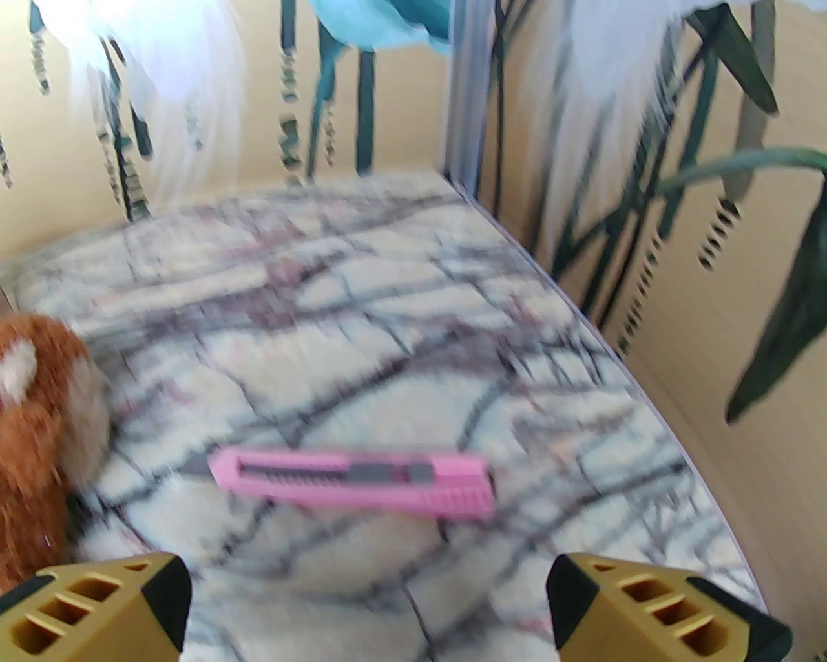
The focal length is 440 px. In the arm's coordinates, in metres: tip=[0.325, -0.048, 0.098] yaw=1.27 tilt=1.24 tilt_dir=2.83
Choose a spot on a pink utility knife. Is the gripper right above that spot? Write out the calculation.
Pink utility knife: pixel (437, 486)
Where the gripper would land: (374, 607)
Error right in the picture ≈ 0.031 m
Error up in the picture ≈ 0.058 m
Picture right, in the arm's axes = (cos(yaw), sin(yaw)) = (cos(1.27), sin(1.27)) = (0.296, 0.955)
Picture up, in the arm's axes = (-sin(yaw), cos(yaw)) = (-0.955, 0.296)
Move = error right × picture right + error up × picture up = 0.031 × (0.296, 0.955) + 0.058 × (-0.955, 0.296) = (-0.046, 0.047) m
Goal = tip + move = (0.325, -0.048) + (-0.046, 0.047) = (0.279, -0.001) m
Distance to move = √((-0.046)² + 0.047²) = 0.066 m
Lined up (within 0.02 m)? 0.066 ≥ 0.02, so no
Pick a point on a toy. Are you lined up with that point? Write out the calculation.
Toy: pixel (53, 408)
Where the gripper would land: (374, 607)
Error right in the picture ≈ -0.152 m
Error up in the picture ≈ 0.060 m
Picture right, in the arm's axes = (cos(yaw), sin(yaw)) = (cos(1.27), sin(1.27)) = (0.296, 0.955)
Picture up, in the arm's axes = (-sin(yaw), cos(yaw)) = (-0.955, 0.296)
Move = error right × picture right + error up × picture up = -0.152 × (0.296, 0.955) + 0.060 × (-0.955, 0.296) = (-0.102, -0.127) m
Goal = tip + move = (0.325, -0.048) + (-0.102, -0.127) = (0.223, -0.175) m
Distance to move = √((-0.102)² + (-0.127)²) = 0.163 m
Lined up (within 0.02 m)? 0.163 ≥ 0.02, so no
